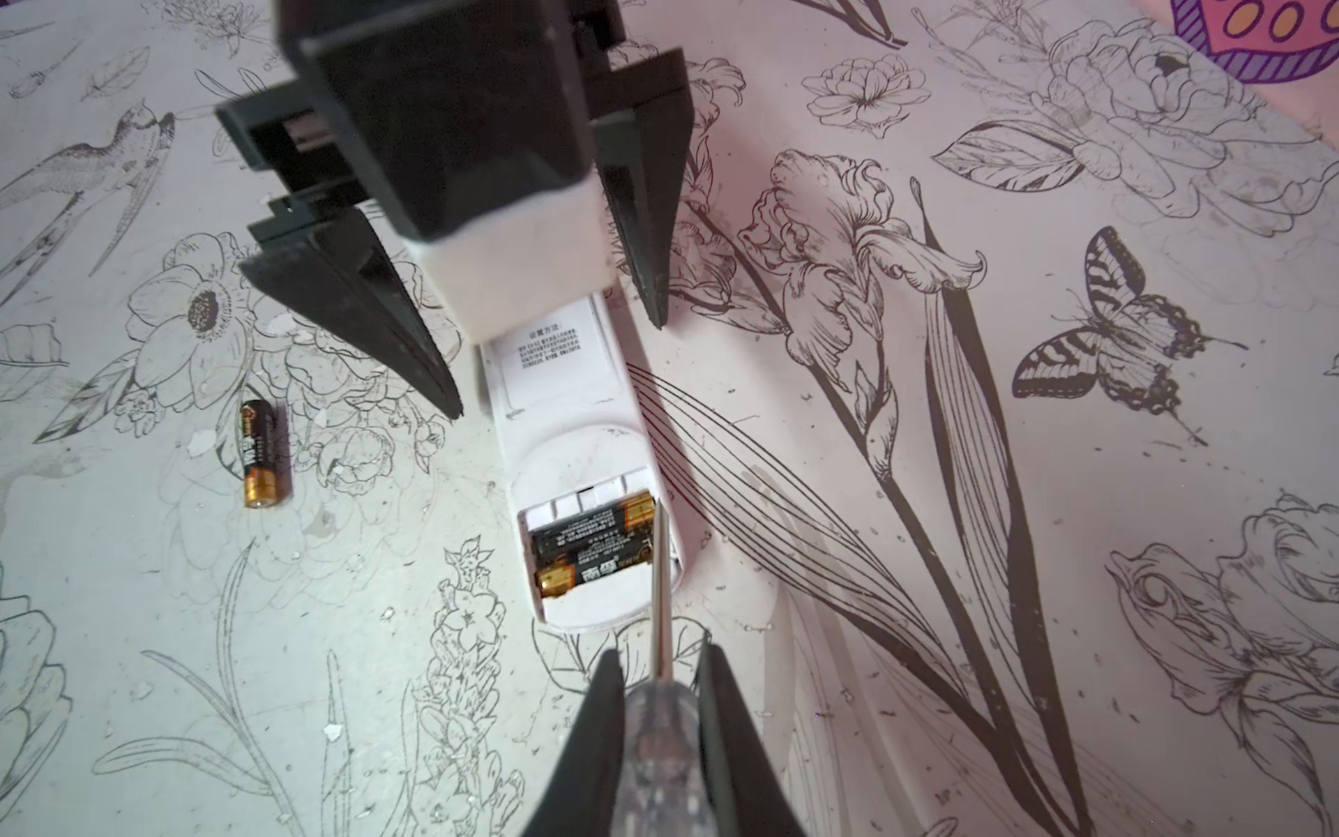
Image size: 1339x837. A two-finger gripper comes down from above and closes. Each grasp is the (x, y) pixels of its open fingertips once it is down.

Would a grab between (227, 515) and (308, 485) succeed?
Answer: Yes

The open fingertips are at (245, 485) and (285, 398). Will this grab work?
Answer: No

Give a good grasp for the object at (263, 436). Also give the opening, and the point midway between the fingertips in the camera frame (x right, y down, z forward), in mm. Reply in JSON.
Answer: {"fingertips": [[231, 467], [305, 441]], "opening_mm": 31, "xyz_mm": [-163, 18, 197]}

